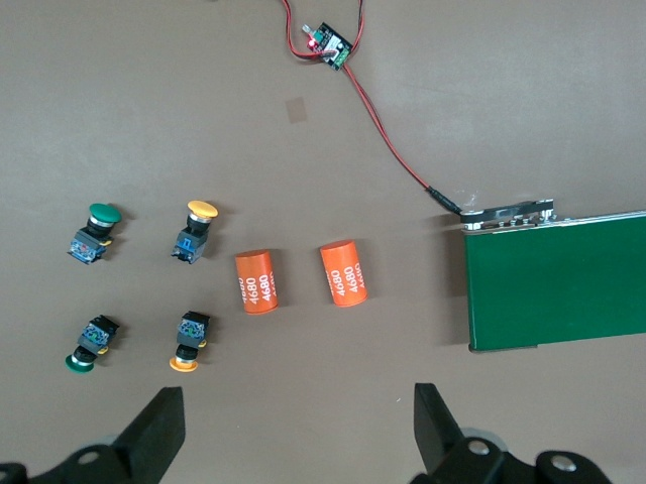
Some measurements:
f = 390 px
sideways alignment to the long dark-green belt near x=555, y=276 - Right by 29 centimetres.
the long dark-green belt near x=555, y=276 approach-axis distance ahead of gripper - 30 centimetres.
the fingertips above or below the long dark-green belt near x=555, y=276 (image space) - Below.
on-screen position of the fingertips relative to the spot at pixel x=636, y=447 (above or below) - Above.
